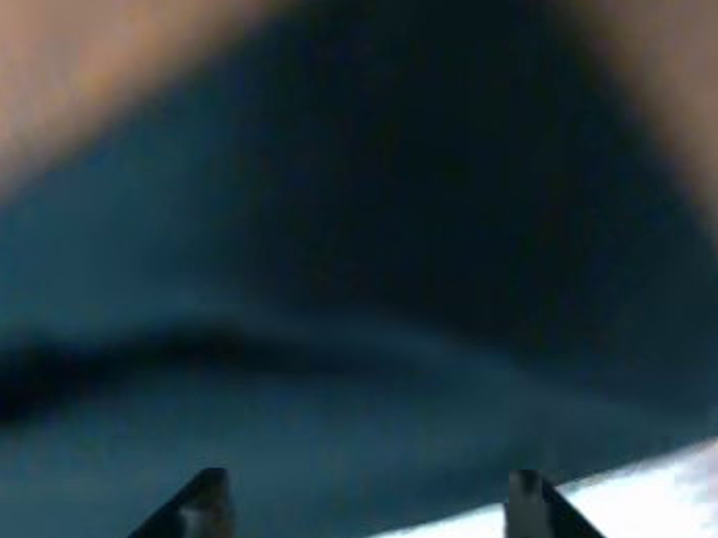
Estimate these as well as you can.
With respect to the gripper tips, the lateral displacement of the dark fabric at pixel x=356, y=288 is 0.3 centimeters to the left.
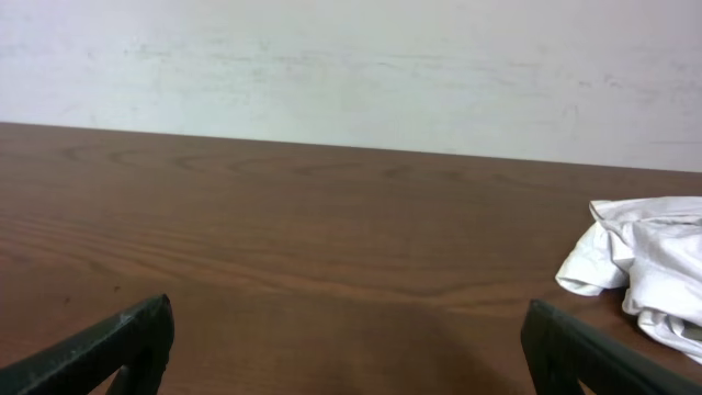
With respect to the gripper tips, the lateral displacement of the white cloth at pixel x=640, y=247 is 26.6 centimeters to the right.
